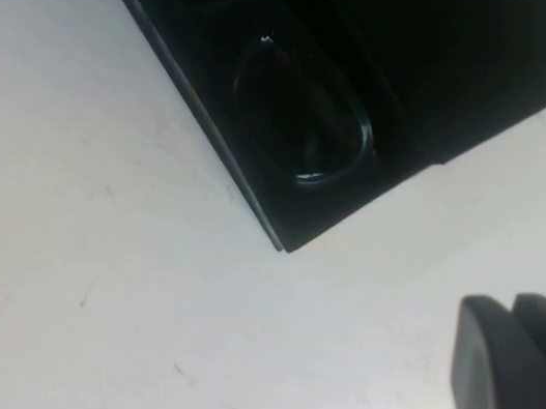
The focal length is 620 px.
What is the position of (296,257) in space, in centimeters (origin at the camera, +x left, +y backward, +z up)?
(-1.0, -25.5, -2.2)

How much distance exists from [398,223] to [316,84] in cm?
6.8

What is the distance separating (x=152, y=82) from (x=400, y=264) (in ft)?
0.41

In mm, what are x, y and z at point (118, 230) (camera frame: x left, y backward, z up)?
(62, -249, -10)

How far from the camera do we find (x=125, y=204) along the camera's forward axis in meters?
0.25

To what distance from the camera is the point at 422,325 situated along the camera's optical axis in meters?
0.26

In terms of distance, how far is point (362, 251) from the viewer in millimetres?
257

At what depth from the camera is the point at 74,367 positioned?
248 mm

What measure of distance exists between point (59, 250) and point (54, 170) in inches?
1.25

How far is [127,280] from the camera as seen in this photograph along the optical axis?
0.820ft

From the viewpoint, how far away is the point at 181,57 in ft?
0.76

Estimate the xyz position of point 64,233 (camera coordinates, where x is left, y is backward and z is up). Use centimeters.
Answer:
(8.3, -24.8, -1.2)

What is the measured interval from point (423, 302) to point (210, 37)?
0.14 m

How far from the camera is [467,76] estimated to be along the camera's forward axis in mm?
221

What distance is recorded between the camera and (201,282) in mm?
252

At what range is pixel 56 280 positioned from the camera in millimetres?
248

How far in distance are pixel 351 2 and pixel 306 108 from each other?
4.0cm

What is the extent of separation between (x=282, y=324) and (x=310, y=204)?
0.06 meters
